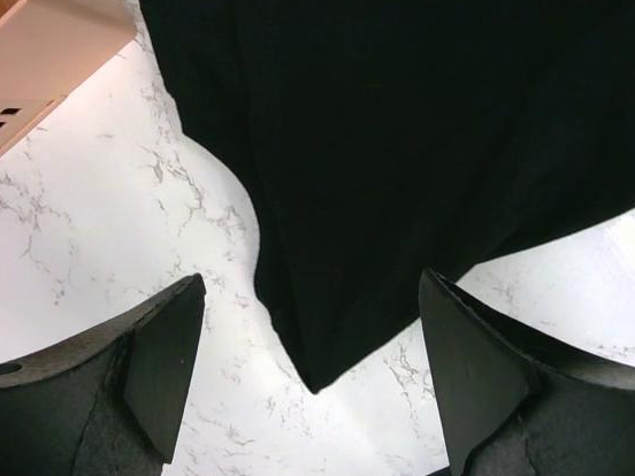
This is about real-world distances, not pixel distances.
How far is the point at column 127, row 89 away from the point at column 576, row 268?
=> 29.2 centimetres
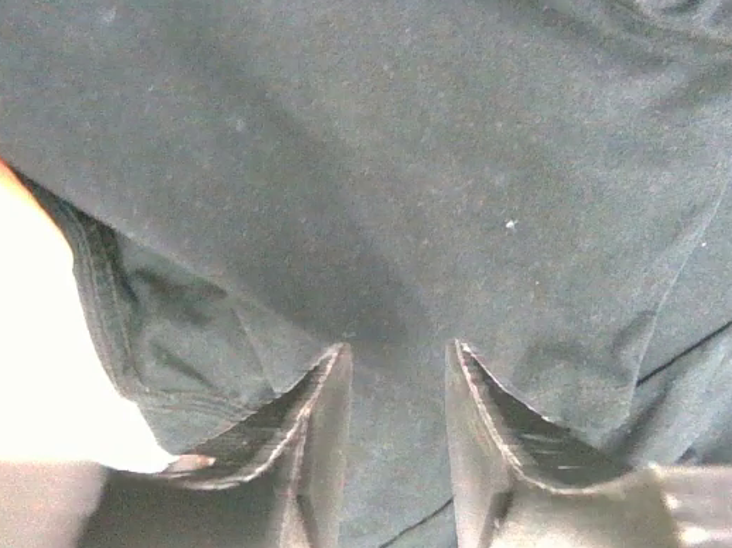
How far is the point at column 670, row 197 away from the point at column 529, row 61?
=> 5.8 centimetres
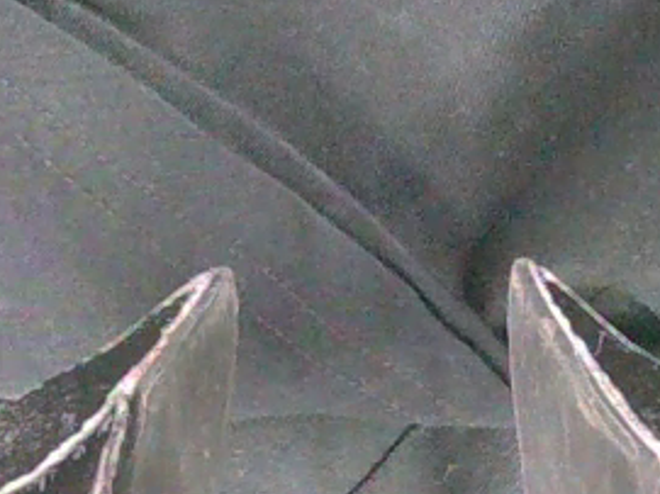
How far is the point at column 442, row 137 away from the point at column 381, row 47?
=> 1.9 centimetres
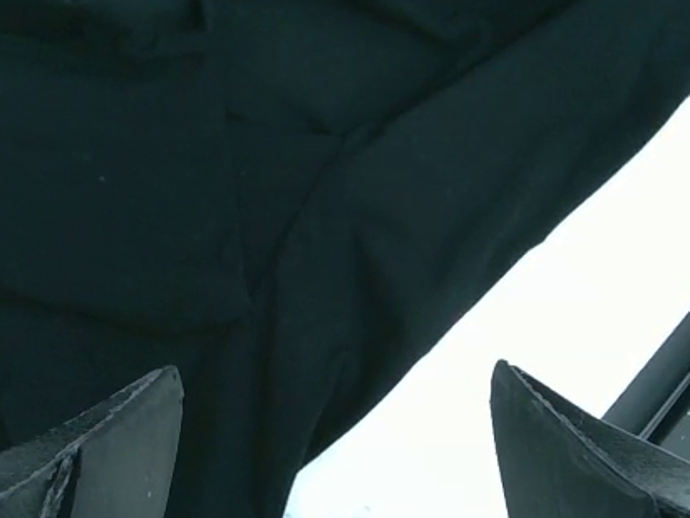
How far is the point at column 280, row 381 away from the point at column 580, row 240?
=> 19.5 centimetres
